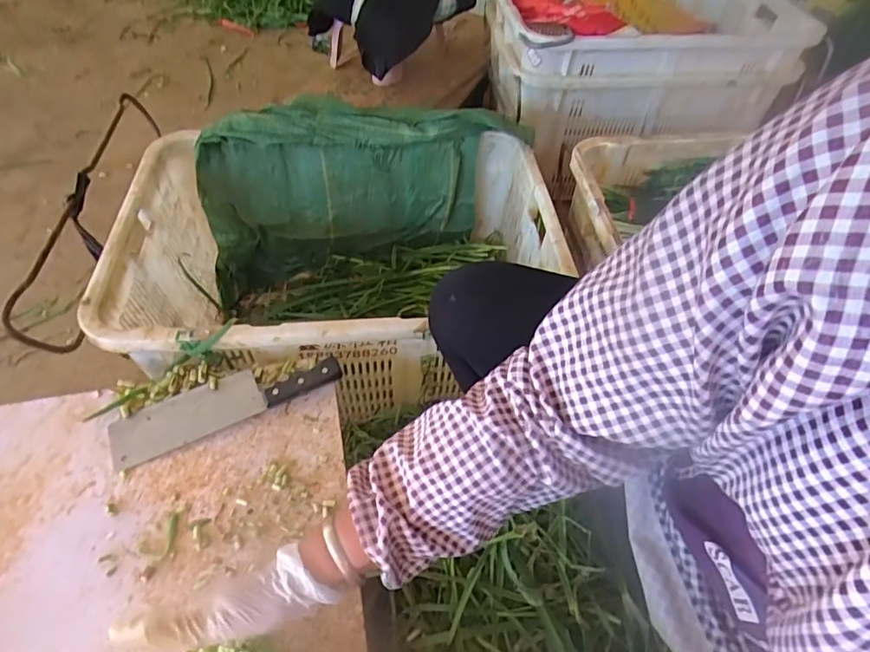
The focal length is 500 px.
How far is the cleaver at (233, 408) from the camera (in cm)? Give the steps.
Edge pixels: (110, 452), (334, 357)
True span ≈ 30.0 cm
Span in pixels = √((334 - 110)² + (452 - 357)²) = 243 px
Distance from the camera = focal length × true span / span in pixels = 500 × 30.0 / 243 = 61.7 cm
